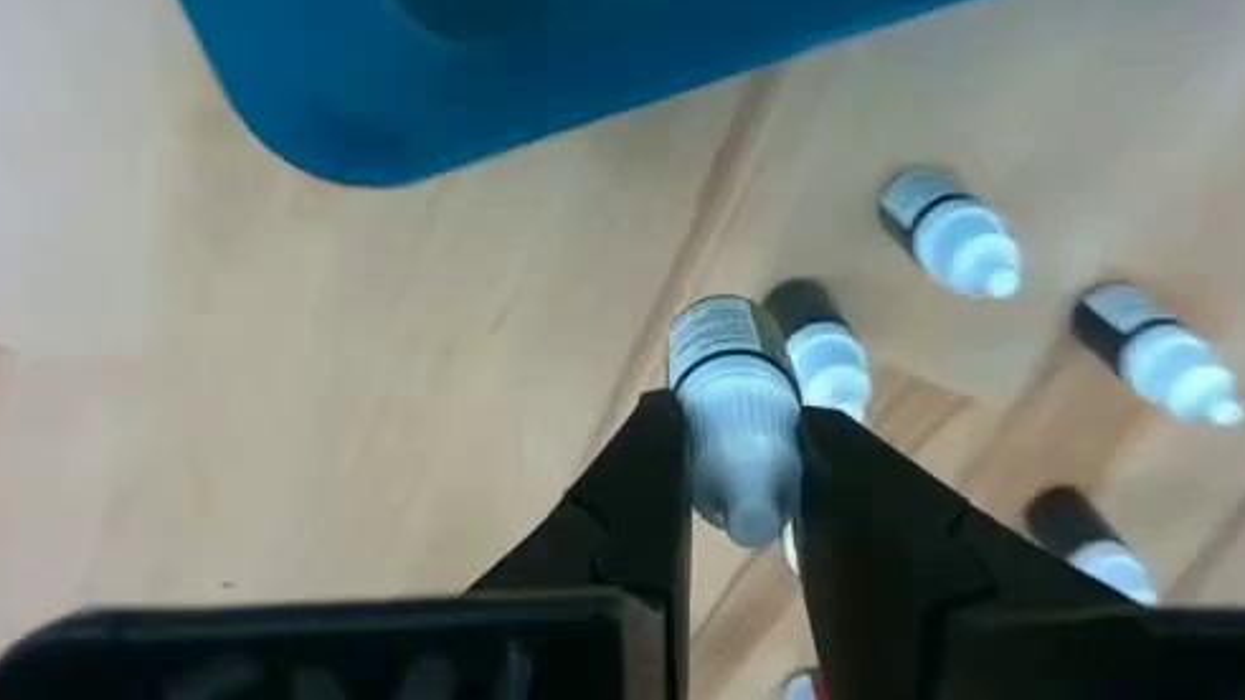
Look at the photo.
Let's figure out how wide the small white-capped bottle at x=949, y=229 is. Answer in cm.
1.7 centimeters
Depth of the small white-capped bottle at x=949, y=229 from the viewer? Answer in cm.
16.6 centimeters
